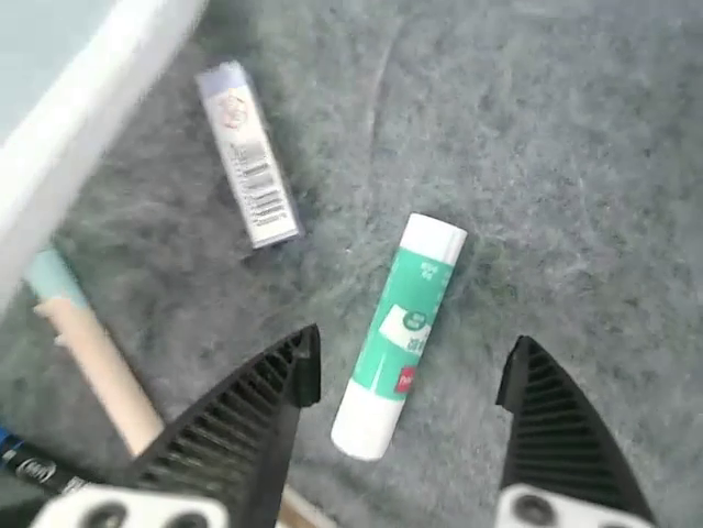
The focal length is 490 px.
The depth of point x=343, y=228 is 19 centimeters.
The distance of the green glue stick located at x=403, y=315 from point x=610, y=209 is about 9 centimeters.
The green glue stick located at x=403, y=315 is at a depth of 18 centimeters.
Looking through the camera, point x=610, y=209 is about 19 centimeters away.
The camera is separated from point x=205, y=83 by 18 centimeters.
Point x=636, y=184 is at a depth of 19 centimeters.
Seen from the camera, point x=509, y=100 lies at a depth of 19 centimeters.
